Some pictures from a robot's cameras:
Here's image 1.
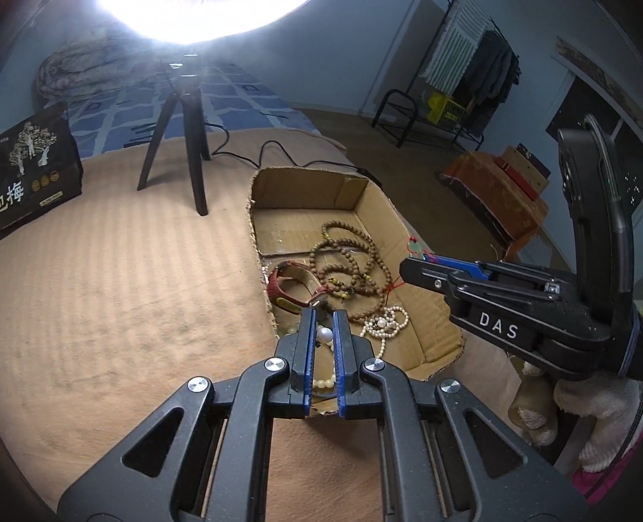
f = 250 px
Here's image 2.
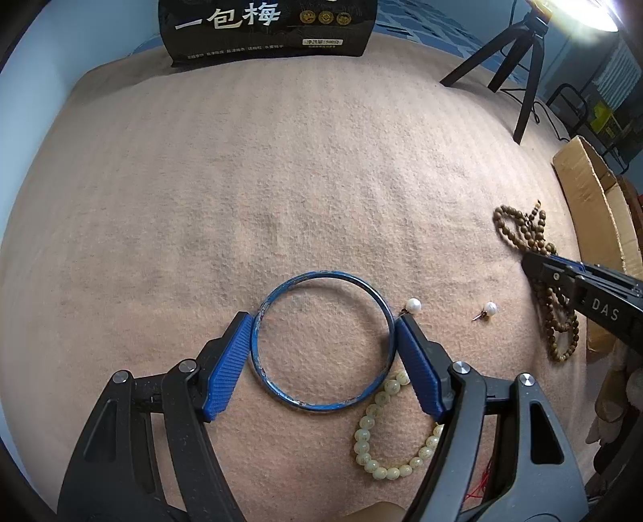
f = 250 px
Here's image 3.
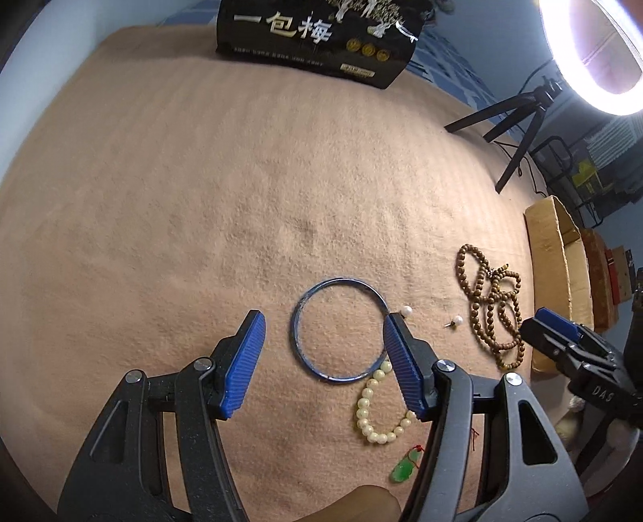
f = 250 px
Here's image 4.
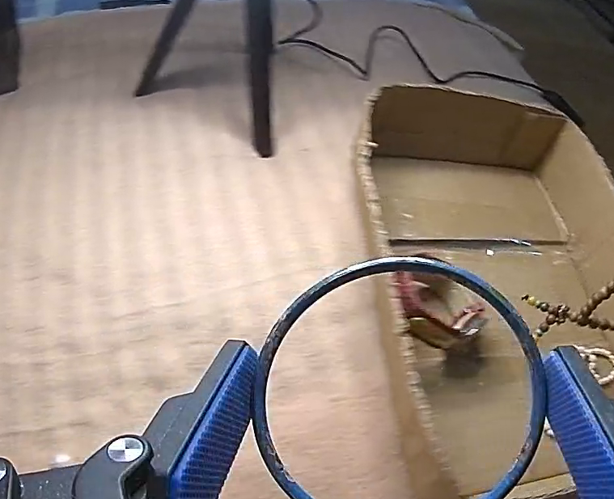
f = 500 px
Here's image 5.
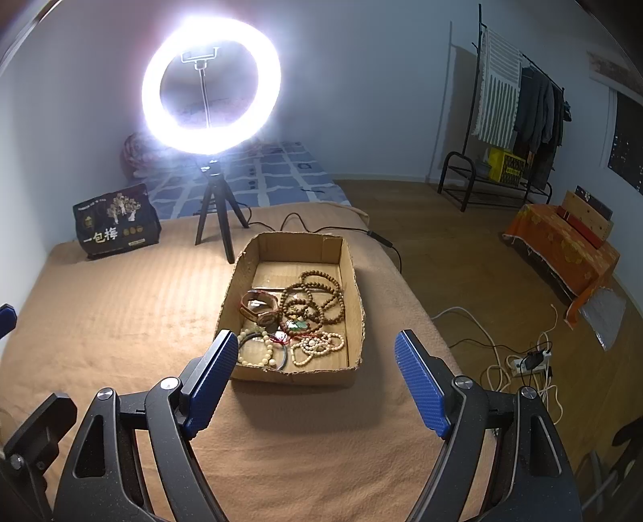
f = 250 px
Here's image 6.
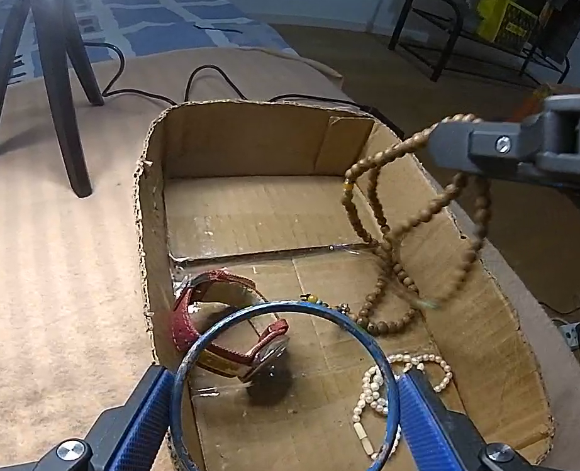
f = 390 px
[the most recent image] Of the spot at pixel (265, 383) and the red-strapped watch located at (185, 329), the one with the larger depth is the spot at pixel (265, 383).
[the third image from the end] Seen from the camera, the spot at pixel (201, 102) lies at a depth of 38 centimetres.
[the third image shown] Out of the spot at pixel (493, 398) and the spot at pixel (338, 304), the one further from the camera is the spot at pixel (338, 304).
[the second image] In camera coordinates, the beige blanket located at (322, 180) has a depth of 15 centimetres.
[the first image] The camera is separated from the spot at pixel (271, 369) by 8 centimetres.
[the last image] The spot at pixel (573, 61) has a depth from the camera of 203 centimetres.
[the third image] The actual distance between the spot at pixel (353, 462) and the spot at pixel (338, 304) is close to 11 centimetres.
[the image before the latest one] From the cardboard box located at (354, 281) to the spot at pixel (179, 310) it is 29 centimetres.
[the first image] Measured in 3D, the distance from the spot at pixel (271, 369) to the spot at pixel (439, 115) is 216 centimetres.
